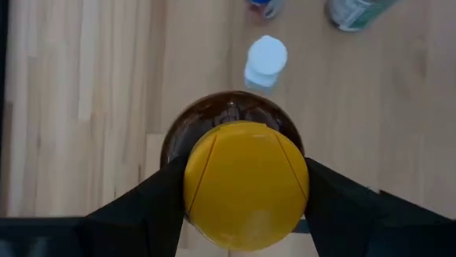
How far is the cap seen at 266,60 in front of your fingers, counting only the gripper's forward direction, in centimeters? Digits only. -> 17.3
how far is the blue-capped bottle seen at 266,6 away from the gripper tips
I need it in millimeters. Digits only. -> 244
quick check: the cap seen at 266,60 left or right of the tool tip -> right
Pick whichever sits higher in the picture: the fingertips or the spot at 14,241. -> the fingertips
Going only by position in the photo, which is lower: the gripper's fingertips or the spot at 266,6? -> the gripper's fingertips
